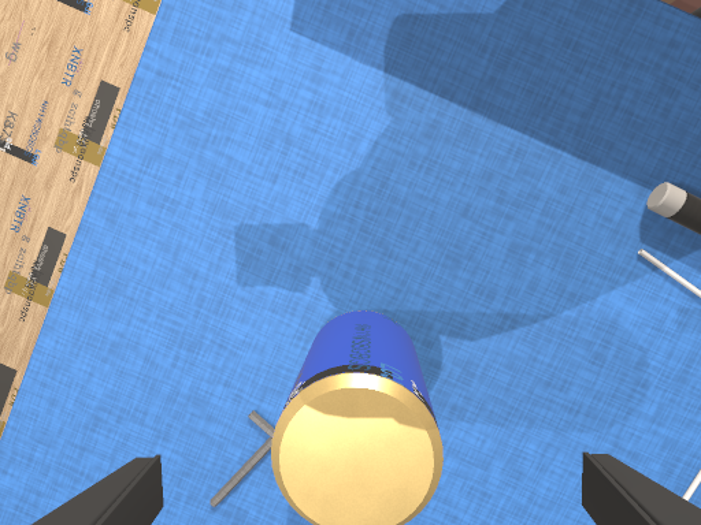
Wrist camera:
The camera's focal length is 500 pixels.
The real-world distance between the can at [359, 428] and the hex key at [248, 462] is approximately 16 cm.
The real-world distance between pixel [36, 170] and pixel [555, 120] is approximately 116 cm.
The real-world distance between pixel [11, 47] and pixel [184, 229] is approximately 109 cm.
